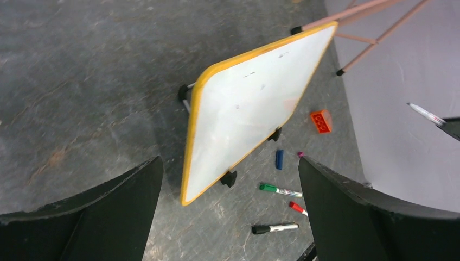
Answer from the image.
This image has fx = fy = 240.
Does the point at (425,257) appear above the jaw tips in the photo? No.
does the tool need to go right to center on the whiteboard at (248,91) Yes.
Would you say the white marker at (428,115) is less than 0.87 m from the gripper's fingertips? Yes.
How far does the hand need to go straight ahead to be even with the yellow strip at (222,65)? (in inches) 3.0 in.
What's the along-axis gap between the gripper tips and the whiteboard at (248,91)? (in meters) 0.111 m.
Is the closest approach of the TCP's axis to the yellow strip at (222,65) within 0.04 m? Yes.
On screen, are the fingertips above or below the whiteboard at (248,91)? Below.
